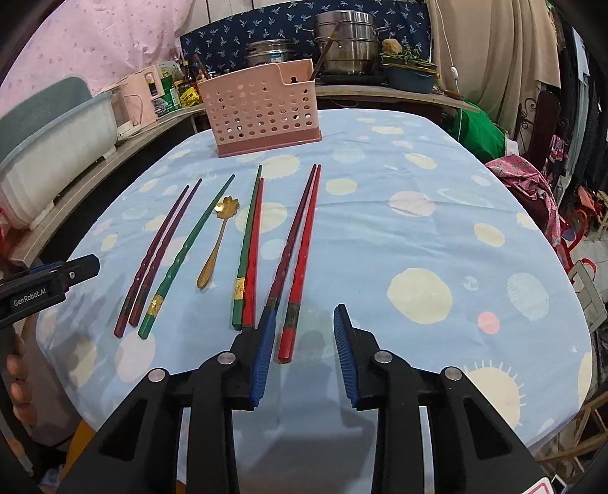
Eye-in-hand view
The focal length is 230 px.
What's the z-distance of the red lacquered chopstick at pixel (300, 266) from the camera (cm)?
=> The depth is 17.6 centimeters.
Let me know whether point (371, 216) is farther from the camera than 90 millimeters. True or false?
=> true
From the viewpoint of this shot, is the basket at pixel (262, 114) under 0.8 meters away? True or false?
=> true
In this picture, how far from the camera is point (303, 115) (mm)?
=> Approximately 329 millimeters.
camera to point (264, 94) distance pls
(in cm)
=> Depth: 29.6 centimeters.
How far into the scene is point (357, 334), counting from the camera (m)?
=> It's 0.092 meters away.
